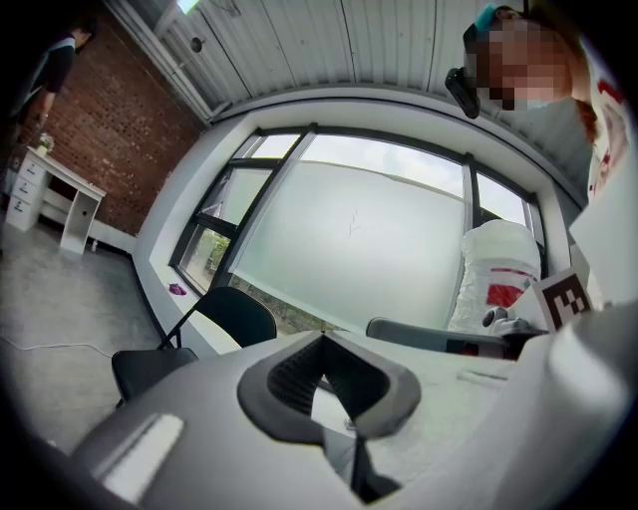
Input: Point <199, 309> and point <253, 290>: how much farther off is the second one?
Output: about 564 mm
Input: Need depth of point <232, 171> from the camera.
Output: about 1568 mm
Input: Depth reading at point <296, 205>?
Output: about 1182 mm
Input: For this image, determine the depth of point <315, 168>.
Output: about 1250 mm
